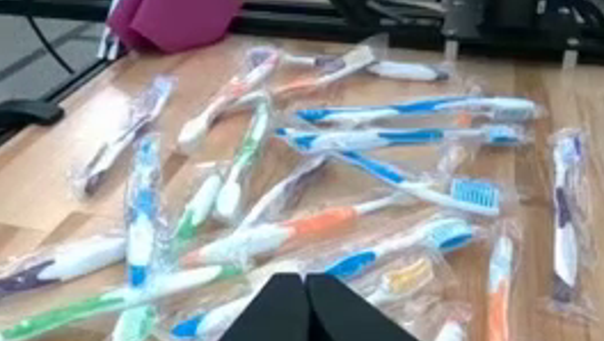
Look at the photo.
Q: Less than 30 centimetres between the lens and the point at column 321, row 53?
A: no
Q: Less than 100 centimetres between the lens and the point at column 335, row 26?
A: yes
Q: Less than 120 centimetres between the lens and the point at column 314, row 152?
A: yes
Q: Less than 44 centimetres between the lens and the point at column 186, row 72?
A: no
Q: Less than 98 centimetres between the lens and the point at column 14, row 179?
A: yes
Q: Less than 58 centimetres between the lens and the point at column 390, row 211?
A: yes
